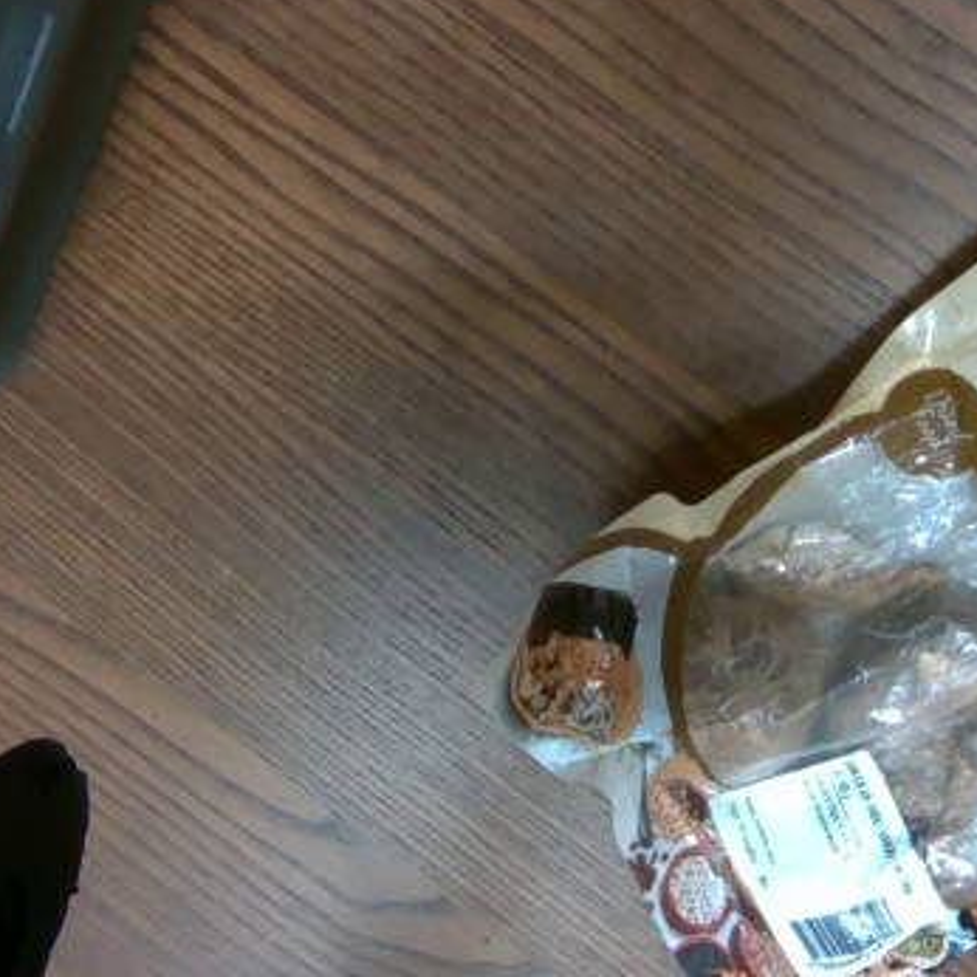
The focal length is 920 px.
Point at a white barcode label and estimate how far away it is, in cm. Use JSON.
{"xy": [842, 865], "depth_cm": 20.8}
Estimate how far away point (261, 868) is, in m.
0.28
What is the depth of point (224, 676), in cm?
26.4
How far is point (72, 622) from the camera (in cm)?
27.1
